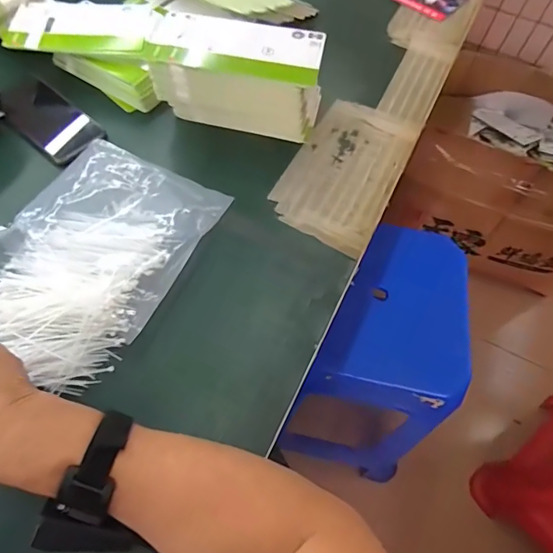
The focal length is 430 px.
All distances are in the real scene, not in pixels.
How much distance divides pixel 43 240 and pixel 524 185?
3.321ft

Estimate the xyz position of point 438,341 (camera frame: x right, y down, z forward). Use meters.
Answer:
(0.254, 0.101, 0.689)

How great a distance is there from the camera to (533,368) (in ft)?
5.78

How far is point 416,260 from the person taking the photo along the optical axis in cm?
74.8

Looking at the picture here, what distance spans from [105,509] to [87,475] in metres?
0.03

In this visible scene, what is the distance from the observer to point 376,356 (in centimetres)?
67.5

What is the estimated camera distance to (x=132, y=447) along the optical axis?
0.32 metres

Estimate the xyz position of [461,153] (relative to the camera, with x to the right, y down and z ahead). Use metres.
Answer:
(0.430, -0.287, 1.012)

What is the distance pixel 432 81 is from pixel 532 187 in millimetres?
528

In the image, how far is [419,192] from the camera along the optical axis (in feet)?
3.78

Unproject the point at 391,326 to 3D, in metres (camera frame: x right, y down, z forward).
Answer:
(0.182, 0.080, 0.698)

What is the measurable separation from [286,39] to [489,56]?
0.85 meters

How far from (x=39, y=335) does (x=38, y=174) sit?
232 mm

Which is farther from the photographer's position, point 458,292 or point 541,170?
point 541,170

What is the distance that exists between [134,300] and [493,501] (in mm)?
1032

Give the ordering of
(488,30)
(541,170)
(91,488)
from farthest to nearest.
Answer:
1. (488,30)
2. (541,170)
3. (91,488)

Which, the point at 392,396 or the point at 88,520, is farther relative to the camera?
the point at 392,396

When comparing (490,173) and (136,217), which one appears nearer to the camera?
(136,217)

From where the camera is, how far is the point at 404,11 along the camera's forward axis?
2.311ft

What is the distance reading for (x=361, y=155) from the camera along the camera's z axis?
0.57 meters

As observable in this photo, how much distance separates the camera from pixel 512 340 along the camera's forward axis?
187.6 centimetres

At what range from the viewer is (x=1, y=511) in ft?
1.32

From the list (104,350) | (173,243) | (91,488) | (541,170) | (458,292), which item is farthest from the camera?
(541,170)
